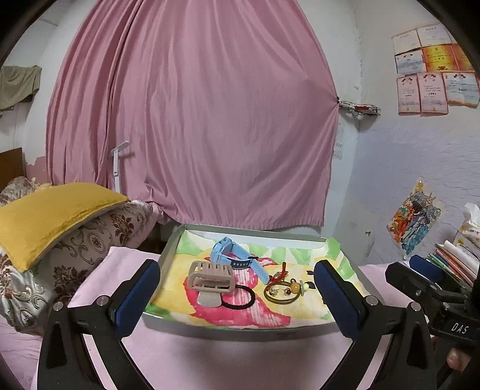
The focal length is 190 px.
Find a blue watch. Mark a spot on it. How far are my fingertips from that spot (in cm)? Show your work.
Where the fingertips would meet: at (236, 257), depth ≈ 13.1 cm
Blue watch: at (225, 245), depth ≈ 31.1 cm
Forward = object depth - fingertip depth = 31.1 - 13.1 = 18.0 cm
Right of the fingertips ≈ -1.9 cm
Down from the fingertips ≈ 2.7 cm
Straight-line distance = sqrt(forward^2 + right^2 + down^2) = sqrt(18.0^2 + (-1.9)^2 + 2.7^2) = 18.3 cm
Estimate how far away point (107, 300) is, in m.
0.06
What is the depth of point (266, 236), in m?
0.40
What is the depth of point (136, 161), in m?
1.13
